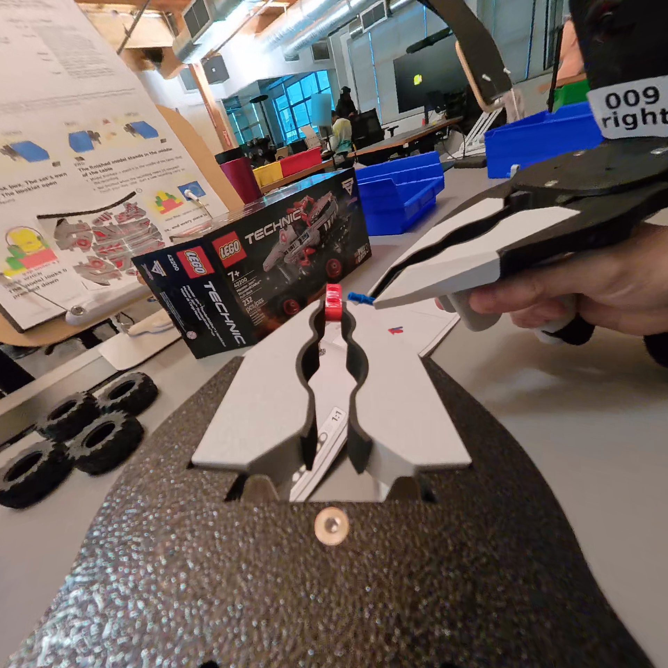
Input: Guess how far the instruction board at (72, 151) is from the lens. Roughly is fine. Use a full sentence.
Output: Along the camera's viewing axis, the instruction board at (72, 151) is 35 centimetres out.
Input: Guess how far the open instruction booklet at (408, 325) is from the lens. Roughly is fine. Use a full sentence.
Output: Along the camera's viewing axis, the open instruction booklet at (408, 325) is 30 centimetres out.
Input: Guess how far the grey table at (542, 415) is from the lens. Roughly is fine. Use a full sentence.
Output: Along the camera's viewing axis, the grey table at (542, 415) is 19 centimetres out.
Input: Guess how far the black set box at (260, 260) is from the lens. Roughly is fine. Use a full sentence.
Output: Along the camera's viewing axis, the black set box at (260, 260) is 33 centimetres out.
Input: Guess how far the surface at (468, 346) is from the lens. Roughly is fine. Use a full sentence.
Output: Along the camera's viewing axis, the surface at (468, 346) is 25 centimetres out.
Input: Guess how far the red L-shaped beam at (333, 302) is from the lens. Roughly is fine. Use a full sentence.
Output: Along the camera's viewing axis, the red L-shaped beam at (333, 302) is 14 centimetres out.
